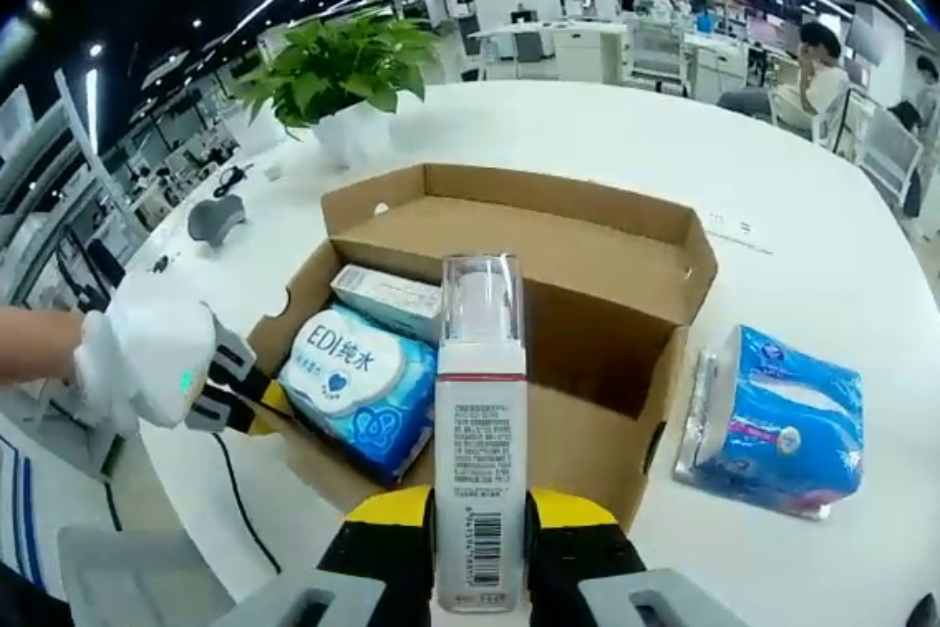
Reading the picture like a line of English text, which of the bottle at pixel column 481, row 383 or the potted plant would you reach last?
A: the potted plant B: the bottle
B: the bottle
If paper is unrolled rightward across the image from beyond both, which of the potted plant or the bottle at pixel column 481, row 383 vanishes under it first?
A: the bottle B: the potted plant
B: the potted plant
If the image is covered over from the top downward, is the blue packet at pixel column 360, row 380 hidden before the potted plant?
A: no B: yes
A: no
Going by the picture, should the box at pixel column 617, row 261 be shifted left or right to make it more off-centre?
A: right B: left
A: right
Rotating the picture 90 degrees counterclockwise, which would sit farther left, the blue packet at pixel column 360, row 380 or the potted plant?
A: the blue packet B: the potted plant
B: the potted plant
